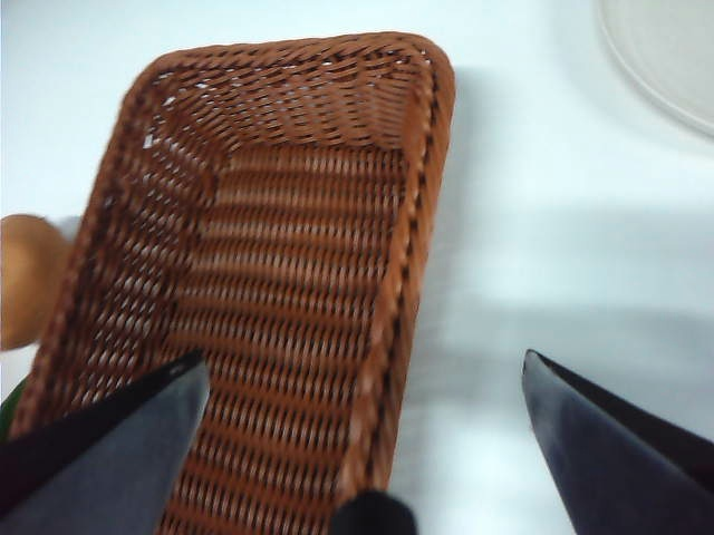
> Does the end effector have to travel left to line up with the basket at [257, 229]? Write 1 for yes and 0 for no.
1
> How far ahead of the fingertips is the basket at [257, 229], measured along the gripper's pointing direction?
18.2 cm or so.
